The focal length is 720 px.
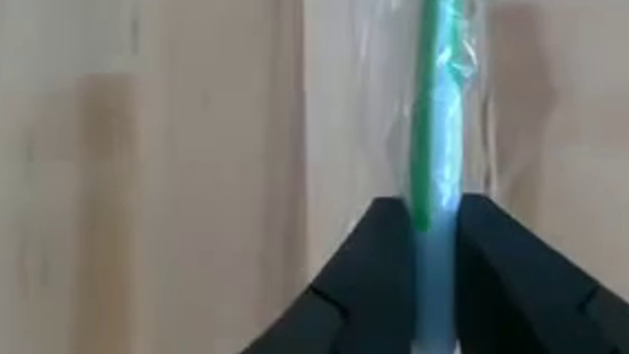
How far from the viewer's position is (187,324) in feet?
0.57

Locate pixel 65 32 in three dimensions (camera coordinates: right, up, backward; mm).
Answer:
(-63, 37, -184)

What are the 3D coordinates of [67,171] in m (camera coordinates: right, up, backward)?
(-0.060, 0.002, -0.182)

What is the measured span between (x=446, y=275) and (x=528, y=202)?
2.74 inches

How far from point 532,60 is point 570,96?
11 mm

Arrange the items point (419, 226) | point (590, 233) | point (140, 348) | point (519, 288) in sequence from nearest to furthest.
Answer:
point (519, 288)
point (419, 226)
point (590, 233)
point (140, 348)

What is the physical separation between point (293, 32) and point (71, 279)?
0.08 meters

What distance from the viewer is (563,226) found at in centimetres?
15.4

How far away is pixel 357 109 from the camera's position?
0.17 metres

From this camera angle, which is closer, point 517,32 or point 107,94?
point 517,32

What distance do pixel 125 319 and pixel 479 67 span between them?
10.2 cm

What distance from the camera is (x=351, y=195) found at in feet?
0.54

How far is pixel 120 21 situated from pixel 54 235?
55mm

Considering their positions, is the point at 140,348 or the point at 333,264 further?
the point at 140,348

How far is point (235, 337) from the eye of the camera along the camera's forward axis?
170 millimetres

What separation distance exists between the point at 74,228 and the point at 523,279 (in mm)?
132

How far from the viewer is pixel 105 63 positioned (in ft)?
0.60

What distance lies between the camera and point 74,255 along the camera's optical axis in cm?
18.1

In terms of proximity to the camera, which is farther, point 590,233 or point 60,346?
point 60,346

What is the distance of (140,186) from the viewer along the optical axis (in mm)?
178

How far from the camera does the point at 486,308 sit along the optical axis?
7.9cm

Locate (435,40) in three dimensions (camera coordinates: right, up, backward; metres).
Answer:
(0.020, 0.023, -0.118)

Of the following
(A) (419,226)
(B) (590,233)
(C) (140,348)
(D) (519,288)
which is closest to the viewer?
(D) (519,288)
